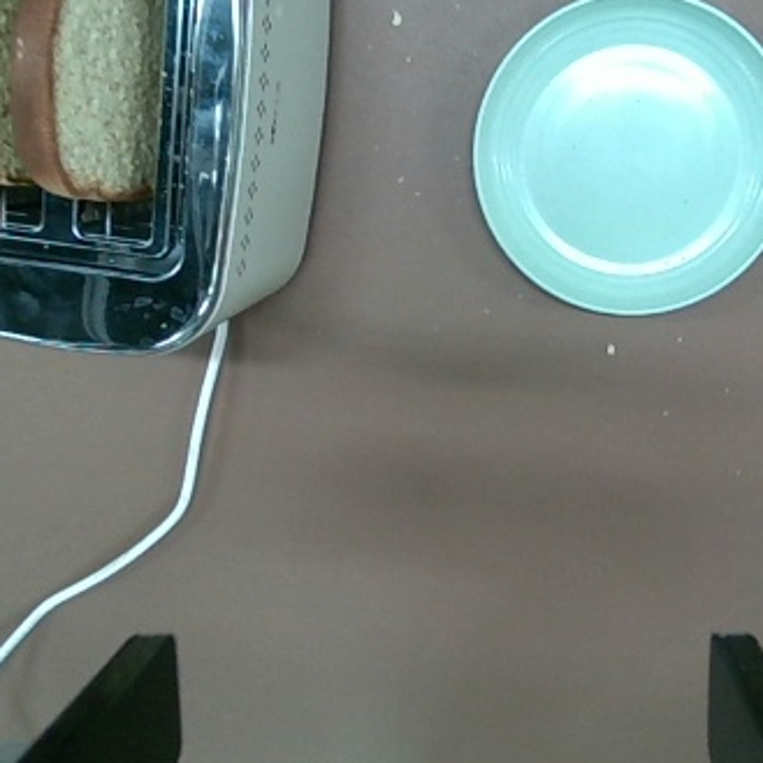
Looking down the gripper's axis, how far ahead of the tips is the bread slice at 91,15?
~0.22m
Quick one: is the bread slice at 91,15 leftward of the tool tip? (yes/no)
yes
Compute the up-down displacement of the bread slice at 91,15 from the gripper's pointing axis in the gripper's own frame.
up by 0.17m
